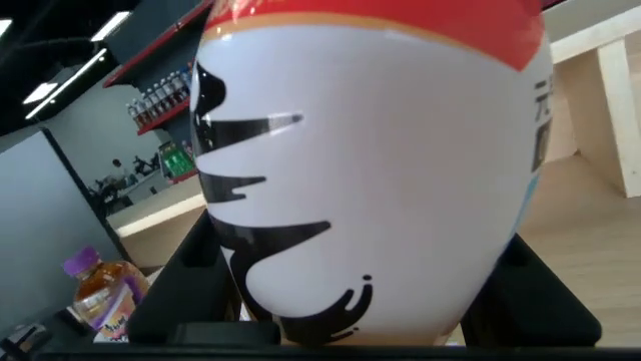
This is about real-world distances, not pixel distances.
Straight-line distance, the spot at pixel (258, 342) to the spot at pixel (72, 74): 3.95 metres.
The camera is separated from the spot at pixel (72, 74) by 3.08 metres.
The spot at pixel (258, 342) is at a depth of 0.06 metres.
